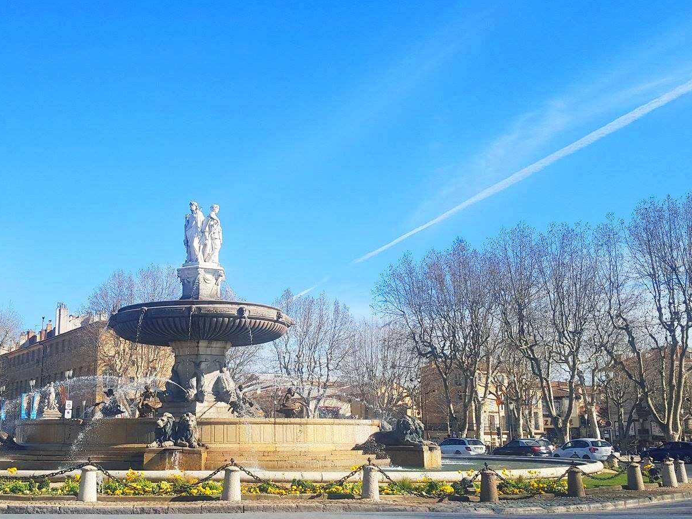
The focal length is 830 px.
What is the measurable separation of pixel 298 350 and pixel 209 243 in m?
24.1

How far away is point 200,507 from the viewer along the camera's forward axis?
13056 mm

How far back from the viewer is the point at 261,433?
1852 centimetres

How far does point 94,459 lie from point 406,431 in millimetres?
7827

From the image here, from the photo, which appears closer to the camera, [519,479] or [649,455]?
[519,479]

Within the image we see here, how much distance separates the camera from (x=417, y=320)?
145 ft

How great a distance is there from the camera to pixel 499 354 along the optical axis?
1852 inches

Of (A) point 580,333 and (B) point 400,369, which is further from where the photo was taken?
(B) point 400,369

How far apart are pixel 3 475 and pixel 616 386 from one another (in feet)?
151

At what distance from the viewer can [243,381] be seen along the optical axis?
157 feet

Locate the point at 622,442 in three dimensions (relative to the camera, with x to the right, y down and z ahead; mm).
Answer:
(14423, 9602, 44715)

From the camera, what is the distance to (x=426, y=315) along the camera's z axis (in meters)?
43.7

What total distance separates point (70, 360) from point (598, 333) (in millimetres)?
43999

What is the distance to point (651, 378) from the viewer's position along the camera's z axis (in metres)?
56.6

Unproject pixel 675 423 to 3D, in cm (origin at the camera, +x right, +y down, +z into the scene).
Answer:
(1504, 752, 3934)

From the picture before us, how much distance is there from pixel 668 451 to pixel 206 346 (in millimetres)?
21840

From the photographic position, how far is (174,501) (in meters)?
13.5

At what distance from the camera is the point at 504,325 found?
41.9 meters

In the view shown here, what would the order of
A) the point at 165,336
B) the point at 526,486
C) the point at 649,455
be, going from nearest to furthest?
1. the point at 526,486
2. the point at 165,336
3. the point at 649,455

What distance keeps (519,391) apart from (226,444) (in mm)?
32326

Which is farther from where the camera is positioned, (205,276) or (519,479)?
(205,276)

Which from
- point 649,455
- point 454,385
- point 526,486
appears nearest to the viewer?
point 526,486

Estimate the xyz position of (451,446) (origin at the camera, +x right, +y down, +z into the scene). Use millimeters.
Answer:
(4983, 8924, 40080)
